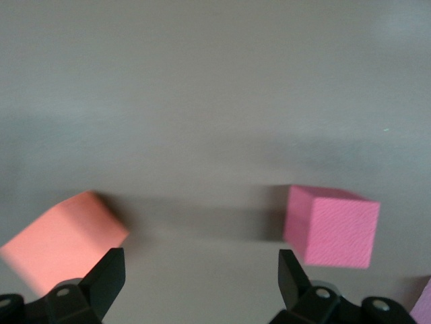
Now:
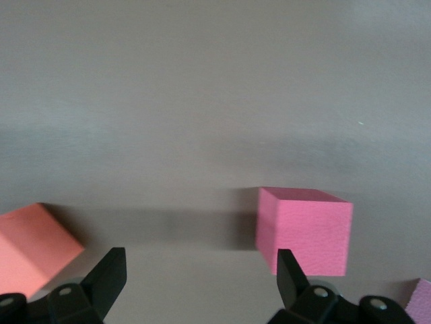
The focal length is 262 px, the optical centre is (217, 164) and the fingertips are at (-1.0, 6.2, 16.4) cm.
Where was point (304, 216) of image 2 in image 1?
[334, 213]
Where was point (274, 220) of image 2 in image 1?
[305, 216]
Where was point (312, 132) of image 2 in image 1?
[341, 136]
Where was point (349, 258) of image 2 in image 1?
[373, 253]
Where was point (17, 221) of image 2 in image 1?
[76, 205]
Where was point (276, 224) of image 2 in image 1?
[307, 219]
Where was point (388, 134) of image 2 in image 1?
[412, 141]
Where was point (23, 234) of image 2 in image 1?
[84, 218]
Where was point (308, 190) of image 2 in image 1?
[336, 189]
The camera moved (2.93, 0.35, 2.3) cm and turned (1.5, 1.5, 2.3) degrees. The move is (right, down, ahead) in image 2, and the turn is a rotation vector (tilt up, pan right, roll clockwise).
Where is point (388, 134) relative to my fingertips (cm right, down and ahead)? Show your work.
In image 1: (412, 141)
Lens distortion: small, but the point shifts too little to triangulate reliably
Depth ≈ 26.1 cm
Right of the camera ≈ 17.2 cm
Down from the camera ≈ -3.0 cm
From the fingertips = (right, down, depth) − fingertips = (17.2, -3.0, 26.1) − (-1.0, 6.2, 16.4) = (18.2, -9.2, 9.7) cm
Between the fingers? no
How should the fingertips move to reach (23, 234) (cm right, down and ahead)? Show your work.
In image 1: (84, 218)
Lens distortion: small
With the camera's turn undone = (84, 218) rotated by (-1.5, -1.5, -2.3) degrees = (77, 232)
Shift in x = 77 − 23 = 54 px
Pixels from centre = 77 − 217 = -140 px
Depth = (focal length × move right − pixels from centre × move ahead) / shift = (262 × 2.93 − (-140) × 2.3) / 54 = (767.66 − (-322)) / 54 = 1089.66 / 54 = 20.2 cm
Right of the camera = (x − centre x) × depth / focal length = (23 − 217) × 20.2 / 262 = -15.0 cm
Down from the camera = (y − centre y) × depth / focal length = (234 − 164) × 20.2 / 262 = 5.4 cm
From the fingertips = (right, down, depth) − fingertips = (-15.0, 5.4, 20.2) − (-1.0, 6.2, 16.4) = (-14.0, -0.8, 3.8) cm
Between the fingers? no
